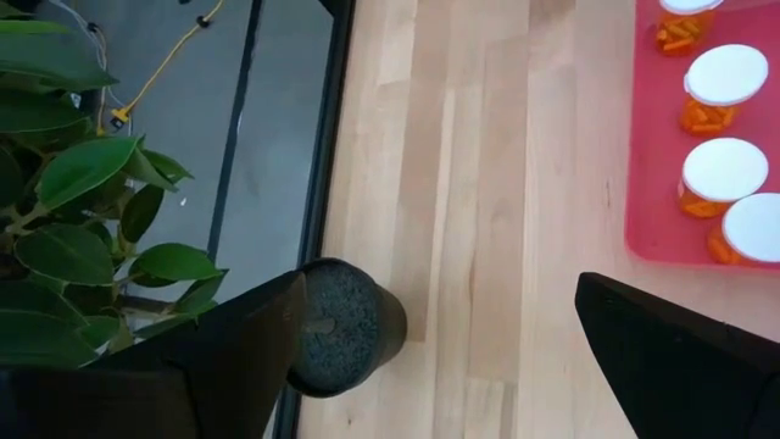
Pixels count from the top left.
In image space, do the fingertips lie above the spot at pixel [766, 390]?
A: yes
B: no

A

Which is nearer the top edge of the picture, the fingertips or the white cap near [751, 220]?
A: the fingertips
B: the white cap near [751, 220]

B

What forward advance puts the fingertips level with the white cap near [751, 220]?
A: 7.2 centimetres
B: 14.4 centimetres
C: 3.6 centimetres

B

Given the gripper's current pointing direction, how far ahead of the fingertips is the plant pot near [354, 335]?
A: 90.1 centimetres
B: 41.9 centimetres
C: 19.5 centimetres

C

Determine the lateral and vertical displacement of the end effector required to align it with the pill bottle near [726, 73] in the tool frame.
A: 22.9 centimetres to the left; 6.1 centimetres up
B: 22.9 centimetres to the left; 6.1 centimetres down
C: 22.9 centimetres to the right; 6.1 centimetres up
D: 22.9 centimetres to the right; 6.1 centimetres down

C

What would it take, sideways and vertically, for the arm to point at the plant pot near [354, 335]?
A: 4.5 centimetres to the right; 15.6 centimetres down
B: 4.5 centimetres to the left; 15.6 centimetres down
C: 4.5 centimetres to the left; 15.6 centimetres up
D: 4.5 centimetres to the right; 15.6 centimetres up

B

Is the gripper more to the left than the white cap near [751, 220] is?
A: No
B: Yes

B

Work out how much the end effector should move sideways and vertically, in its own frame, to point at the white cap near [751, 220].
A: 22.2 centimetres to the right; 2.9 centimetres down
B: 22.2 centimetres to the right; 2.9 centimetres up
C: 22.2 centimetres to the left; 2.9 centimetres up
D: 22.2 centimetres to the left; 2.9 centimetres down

A

